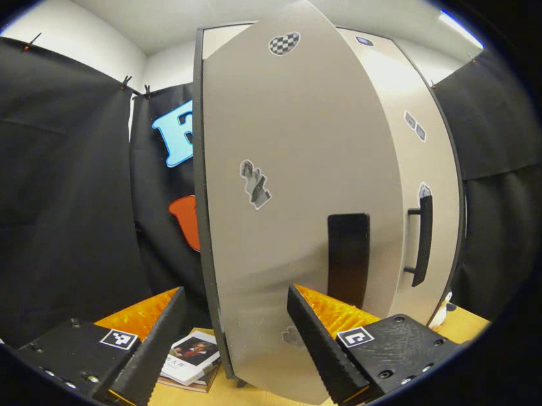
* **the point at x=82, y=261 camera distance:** 0.49 m
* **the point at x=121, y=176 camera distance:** 0.74 m
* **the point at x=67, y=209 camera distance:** 0.45 m
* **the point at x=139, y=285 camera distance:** 0.78 m
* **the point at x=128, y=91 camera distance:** 0.72 m
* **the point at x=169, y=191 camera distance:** 0.87 m
